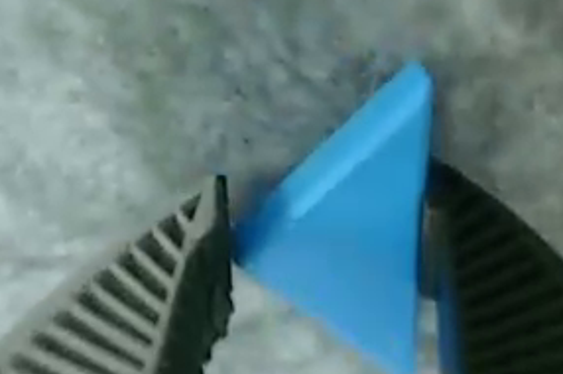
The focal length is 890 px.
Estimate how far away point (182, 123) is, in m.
0.12
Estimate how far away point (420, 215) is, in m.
0.12
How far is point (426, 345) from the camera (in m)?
0.13
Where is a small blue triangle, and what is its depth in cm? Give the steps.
Pixel: (333, 235)
Edges: (254, 210), (421, 221)
Apparent size = sqrt((421 - 254)^2 + (221 - 210)^2) = 167 px
True size ≈ 2.2 cm
Depth = focal length * true size / apparent size = 890 * 2.2 / 167 = 11.7 cm
